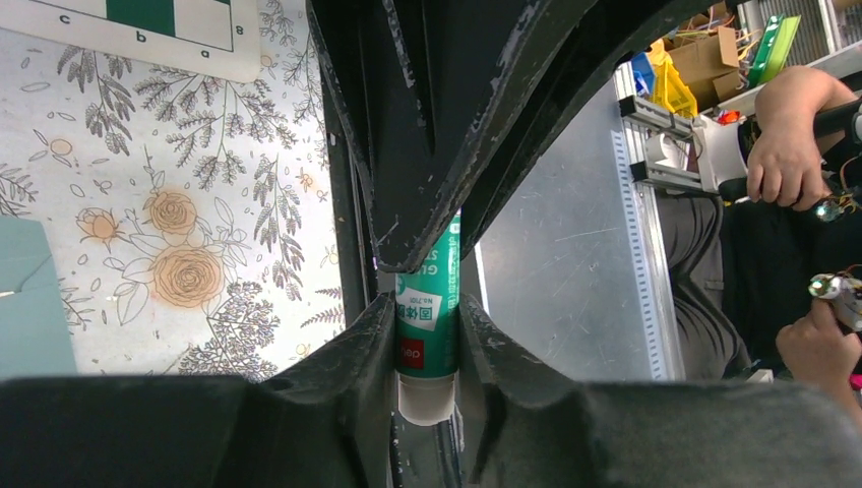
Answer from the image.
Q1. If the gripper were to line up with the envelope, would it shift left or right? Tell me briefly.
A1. Left, no doubt.

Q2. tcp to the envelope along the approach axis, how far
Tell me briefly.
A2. Estimated 2.0cm.

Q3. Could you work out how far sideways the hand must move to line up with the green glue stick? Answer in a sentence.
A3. That's 0.1cm right.

